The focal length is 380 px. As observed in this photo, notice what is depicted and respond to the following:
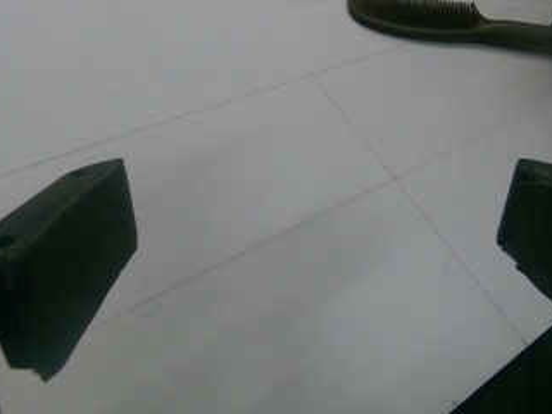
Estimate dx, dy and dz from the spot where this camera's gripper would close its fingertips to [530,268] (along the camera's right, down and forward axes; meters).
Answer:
(0.045, 0.018, -0.030)

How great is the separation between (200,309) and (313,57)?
7.29 inches

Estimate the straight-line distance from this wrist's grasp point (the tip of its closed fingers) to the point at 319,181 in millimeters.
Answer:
105

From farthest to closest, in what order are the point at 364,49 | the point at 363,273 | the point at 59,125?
the point at 364,49, the point at 59,125, the point at 363,273

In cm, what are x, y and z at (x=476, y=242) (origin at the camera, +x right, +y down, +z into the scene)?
(11.2, 2.0, 20.2)

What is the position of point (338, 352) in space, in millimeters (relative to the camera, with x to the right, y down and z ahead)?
(29, 66, 167)

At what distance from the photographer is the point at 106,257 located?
0.078 metres

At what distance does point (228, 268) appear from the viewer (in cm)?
18.1

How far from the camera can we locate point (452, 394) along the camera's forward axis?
0.536 ft

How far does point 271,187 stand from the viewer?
0.206m

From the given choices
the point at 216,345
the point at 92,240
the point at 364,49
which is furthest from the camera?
the point at 364,49

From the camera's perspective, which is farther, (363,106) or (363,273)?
(363,106)

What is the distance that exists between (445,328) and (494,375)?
0.095 feet

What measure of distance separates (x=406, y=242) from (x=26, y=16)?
0.904ft

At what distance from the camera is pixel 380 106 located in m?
0.245

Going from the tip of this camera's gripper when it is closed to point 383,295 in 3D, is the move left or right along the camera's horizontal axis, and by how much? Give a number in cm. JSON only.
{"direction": "right", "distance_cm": 4.4}

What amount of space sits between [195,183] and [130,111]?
6.3 cm

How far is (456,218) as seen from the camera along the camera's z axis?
208 millimetres

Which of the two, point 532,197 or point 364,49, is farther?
point 364,49

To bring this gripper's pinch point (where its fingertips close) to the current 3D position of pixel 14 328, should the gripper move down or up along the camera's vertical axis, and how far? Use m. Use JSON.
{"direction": "down", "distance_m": 0.023}

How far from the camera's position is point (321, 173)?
8.41 inches

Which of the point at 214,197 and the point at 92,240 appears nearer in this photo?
the point at 92,240

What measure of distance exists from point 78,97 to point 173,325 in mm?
145

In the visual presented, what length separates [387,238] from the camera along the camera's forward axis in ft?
0.648

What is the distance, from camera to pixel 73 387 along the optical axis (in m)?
0.151

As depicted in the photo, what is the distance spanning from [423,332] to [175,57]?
219 millimetres

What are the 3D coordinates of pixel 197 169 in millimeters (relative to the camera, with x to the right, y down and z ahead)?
(-42, -20, 206)
